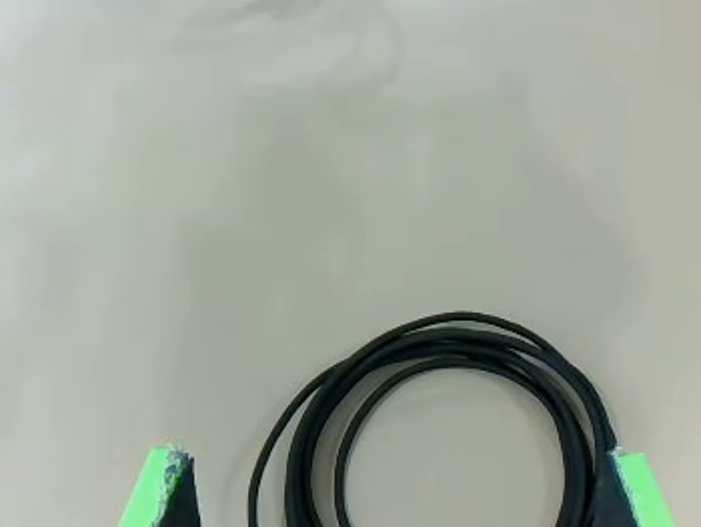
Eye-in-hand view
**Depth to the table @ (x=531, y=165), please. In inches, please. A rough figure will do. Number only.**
15

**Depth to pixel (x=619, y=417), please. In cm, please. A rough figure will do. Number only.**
31

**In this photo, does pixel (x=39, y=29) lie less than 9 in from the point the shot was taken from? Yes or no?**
no

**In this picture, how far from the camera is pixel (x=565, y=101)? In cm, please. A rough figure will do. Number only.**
40

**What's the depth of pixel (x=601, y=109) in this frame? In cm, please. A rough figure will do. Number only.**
39

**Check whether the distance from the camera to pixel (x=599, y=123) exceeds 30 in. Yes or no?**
no

